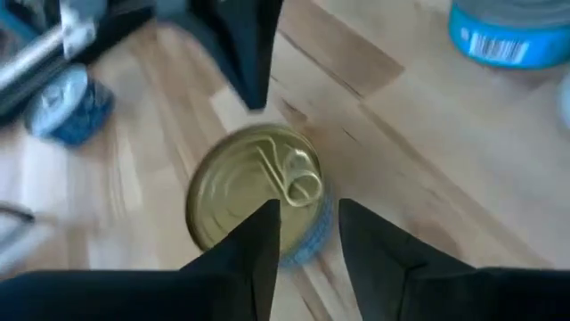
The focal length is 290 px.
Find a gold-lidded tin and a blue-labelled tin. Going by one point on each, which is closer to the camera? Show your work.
Gold-lidded tin: at (260, 166), depth ≈ 17.2 cm
Blue-labelled tin: at (69, 108), depth ≈ 27.9 cm
Compare the depths: 17.2 < 27.9
Closer: gold-lidded tin
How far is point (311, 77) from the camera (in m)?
0.227
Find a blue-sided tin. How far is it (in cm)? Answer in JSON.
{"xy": [508, 32], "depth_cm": 15.3}
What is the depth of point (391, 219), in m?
0.158
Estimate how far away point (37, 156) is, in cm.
31.9
